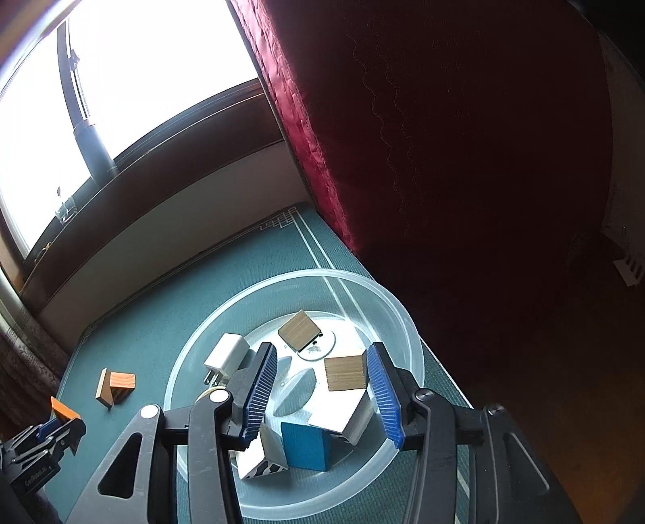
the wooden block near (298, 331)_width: 1.2 inches
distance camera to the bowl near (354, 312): 9.3 inches
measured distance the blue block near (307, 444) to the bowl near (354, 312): 5.2 inches
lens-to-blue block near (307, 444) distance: 5.4 inches
